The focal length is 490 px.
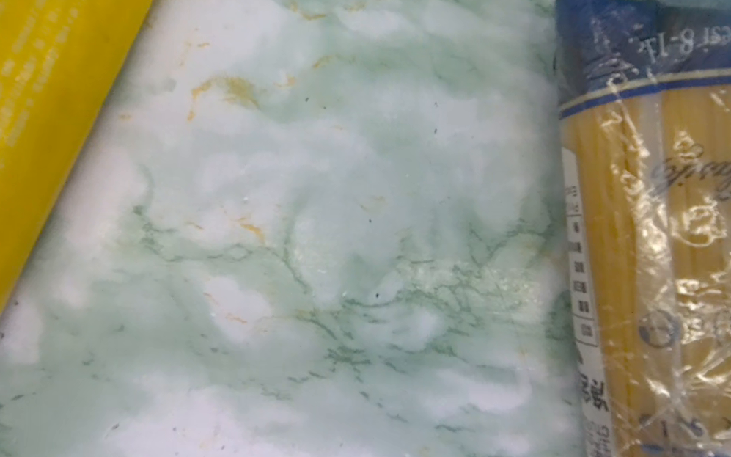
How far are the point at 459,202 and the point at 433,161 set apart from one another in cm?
1.5

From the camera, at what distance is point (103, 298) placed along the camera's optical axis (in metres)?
0.157

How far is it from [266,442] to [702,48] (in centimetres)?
16.0

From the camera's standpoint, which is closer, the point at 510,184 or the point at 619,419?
the point at 619,419

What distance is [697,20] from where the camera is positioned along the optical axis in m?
0.124

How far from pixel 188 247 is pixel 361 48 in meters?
0.082

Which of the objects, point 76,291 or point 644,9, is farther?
point 76,291

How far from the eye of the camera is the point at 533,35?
0.158 m

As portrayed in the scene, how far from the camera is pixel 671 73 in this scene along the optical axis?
0.409 ft

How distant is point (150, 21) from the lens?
0.159 meters

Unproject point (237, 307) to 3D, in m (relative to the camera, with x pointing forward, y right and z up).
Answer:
(0.157, -0.040, -0.024)

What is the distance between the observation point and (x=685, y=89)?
0.407ft

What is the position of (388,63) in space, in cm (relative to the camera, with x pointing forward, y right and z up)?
(15.8, 0.8, 5.0)

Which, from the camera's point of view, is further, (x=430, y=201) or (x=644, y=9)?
(x=430, y=201)

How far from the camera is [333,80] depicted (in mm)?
158

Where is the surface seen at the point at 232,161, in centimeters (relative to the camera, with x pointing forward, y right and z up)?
(15.7, -4.2, 2.0)

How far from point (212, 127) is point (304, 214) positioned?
40 mm

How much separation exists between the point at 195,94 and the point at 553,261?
12.5cm

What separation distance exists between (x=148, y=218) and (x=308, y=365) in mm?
68

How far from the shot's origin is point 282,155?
157 mm

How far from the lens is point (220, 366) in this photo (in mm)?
156
